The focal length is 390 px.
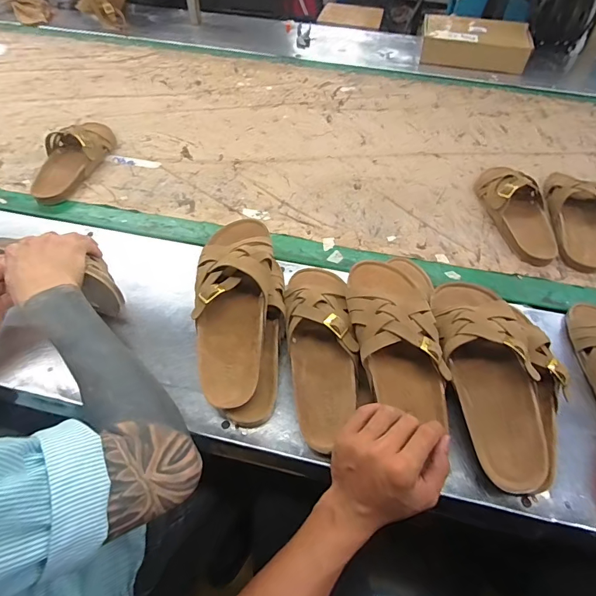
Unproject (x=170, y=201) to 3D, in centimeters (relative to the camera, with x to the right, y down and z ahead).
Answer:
(-24.3, -18.6, 75.4)

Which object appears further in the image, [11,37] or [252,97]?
[11,37]

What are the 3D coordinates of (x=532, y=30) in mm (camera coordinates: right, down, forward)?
(739, -844, 1192)

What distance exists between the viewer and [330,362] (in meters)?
0.52

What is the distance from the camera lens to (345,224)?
718 mm

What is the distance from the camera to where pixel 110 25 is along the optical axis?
1.27 meters

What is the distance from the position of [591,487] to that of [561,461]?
39 mm

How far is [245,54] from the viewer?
1.14 m

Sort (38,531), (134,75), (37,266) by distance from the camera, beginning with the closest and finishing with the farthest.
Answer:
(38,531), (37,266), (134,75)

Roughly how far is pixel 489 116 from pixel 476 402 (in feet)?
2.67

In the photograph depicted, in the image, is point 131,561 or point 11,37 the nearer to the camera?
point 131,561

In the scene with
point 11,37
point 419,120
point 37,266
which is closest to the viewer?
point 37,266

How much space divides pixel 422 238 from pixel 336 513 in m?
0.47

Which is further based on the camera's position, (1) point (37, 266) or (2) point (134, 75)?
(2) point (134, 75)

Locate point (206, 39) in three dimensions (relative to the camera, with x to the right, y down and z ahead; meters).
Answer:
(-0.307, -0.874, 1.307)

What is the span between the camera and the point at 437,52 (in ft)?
3.69

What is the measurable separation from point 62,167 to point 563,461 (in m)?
0.96

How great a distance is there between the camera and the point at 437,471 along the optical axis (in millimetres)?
420

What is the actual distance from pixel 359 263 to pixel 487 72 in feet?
3.16

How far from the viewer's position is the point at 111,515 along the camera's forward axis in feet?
1.08

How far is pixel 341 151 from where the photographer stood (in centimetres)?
85.9

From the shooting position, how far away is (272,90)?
1031 millimetres

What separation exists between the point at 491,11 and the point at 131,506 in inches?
65.69
